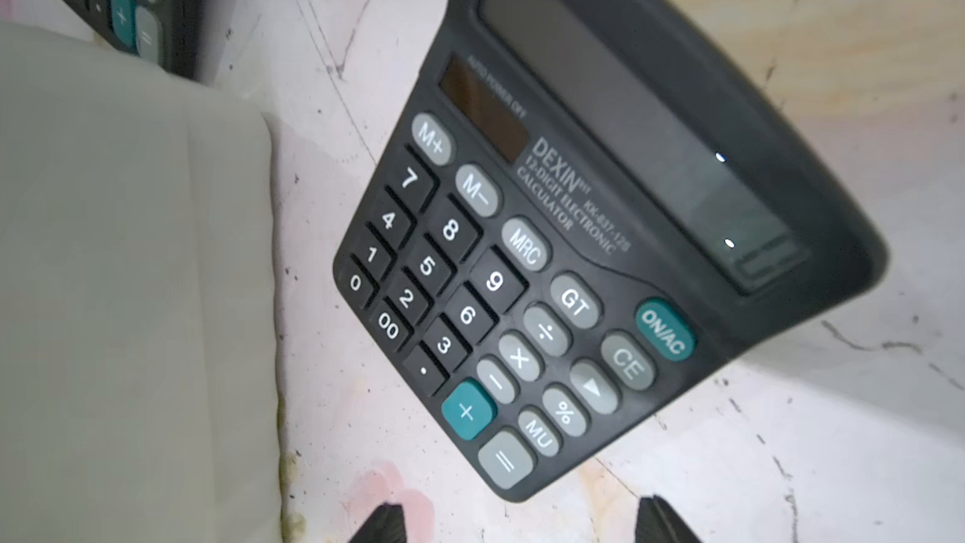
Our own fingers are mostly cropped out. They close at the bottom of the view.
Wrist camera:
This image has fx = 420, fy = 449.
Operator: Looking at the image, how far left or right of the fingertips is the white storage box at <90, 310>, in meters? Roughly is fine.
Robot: 0.13 m to the left
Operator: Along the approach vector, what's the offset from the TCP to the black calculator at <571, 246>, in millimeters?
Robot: 48 mm
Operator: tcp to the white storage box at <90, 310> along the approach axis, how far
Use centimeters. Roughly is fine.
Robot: 5 cm
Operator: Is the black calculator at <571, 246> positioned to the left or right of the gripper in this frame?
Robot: right
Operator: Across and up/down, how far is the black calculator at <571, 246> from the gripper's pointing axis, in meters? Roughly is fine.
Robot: 0.01 m to the right; 0.04 m up
